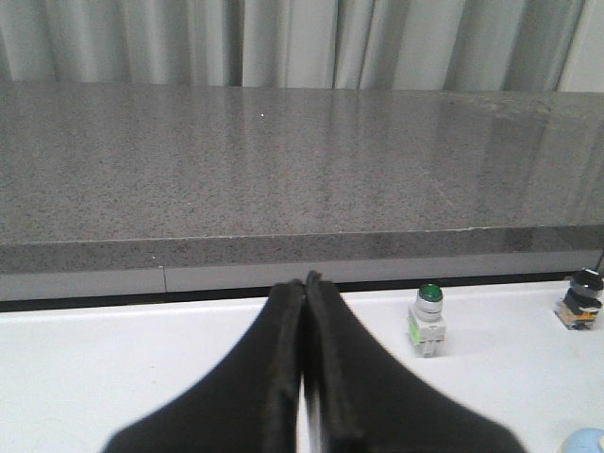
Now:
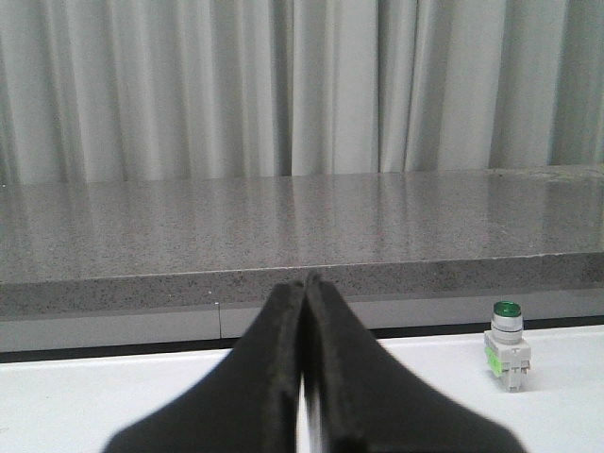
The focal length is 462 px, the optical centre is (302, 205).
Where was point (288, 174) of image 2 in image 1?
[238, 83]
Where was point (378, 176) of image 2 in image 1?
[332, 94]
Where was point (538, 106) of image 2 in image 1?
[501, 25]
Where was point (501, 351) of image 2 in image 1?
[421, 328]
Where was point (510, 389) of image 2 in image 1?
[424, 354]
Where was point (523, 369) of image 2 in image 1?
[437, 341]
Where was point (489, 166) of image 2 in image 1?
[444, 86]
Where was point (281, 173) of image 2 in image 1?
[231, 81]
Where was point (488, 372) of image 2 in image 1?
[407, 334]
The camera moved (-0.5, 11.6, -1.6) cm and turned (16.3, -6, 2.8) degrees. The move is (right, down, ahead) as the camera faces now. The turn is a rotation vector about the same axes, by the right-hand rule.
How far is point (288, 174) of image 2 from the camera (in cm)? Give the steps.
In image 1: (238, 83)
Lens distortion: small
Without the rotation = (238, 83) rotated by (-16.3, 6, -2.8) degrees = (286, 220)
Disparity in y = 220 - 174 = 46 px
Pixels from centre = 220 - 205 = 15 px
Depth = (focal length · move down - pixels from centre · move ahead) / disparity = (462 · 11.6 - 15 · (-1.6)) / 46 = (5359.2 - (-24)) / 46 = 5383.2 / 46 = 117.0 cm
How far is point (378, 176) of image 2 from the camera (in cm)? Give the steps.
In image 1: (332, 94)
Lens distortion: small
Without the rotation = (332, 94) rotated by (-16.3, 6, -2.8) degrees = (378, 225)
Disparity in y = 225 - 176 = 49 px
Pixels from centre = 225 - 205 = 20 px
Depth = (focal length · move down - pixels from centre · move ahead) / disparity = (462 · 11.6 - 20 · (-1.6)) / 49 = (5359.2 - (-32)) / 49 = 5391.2 / 49 = 110.0 cm
